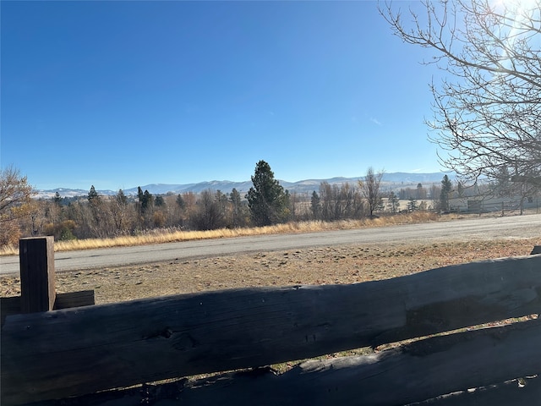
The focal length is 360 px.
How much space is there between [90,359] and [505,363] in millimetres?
2357

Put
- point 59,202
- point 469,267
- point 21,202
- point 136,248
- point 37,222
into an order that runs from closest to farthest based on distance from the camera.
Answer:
point 469,267 < point 136,248 < point 21,202 < point 37,222 < point 59,202

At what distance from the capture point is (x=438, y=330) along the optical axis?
83.9 inches

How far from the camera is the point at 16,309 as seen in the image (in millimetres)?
1864

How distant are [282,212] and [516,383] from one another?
123ft

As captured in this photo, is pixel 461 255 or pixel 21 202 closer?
pixel 461 255

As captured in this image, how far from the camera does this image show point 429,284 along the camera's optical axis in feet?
7.01

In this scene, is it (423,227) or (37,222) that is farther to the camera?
(37,222)

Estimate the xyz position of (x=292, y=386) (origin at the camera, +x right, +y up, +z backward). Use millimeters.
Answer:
(114, -933, -1830)

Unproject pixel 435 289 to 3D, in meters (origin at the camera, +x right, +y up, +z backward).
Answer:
(0.98, -0.51, -2.13)

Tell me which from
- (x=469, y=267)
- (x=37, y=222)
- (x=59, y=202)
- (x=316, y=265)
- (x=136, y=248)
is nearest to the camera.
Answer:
(x=469, y=267)

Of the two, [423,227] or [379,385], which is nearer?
[379,385]

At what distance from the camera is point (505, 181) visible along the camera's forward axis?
4898mm

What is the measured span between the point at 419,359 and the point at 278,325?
34.7 inches

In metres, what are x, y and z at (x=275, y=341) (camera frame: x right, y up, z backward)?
(0.03, -0.70, -1.84)

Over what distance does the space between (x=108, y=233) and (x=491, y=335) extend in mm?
36862

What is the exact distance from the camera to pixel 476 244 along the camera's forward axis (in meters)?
13.0

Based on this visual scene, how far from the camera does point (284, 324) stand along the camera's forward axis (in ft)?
6.08

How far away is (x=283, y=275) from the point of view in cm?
925

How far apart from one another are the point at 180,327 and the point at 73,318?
492 millimetres

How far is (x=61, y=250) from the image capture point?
19.5 m

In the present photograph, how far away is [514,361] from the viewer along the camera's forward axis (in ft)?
7.35

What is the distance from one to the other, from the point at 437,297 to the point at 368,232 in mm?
19511
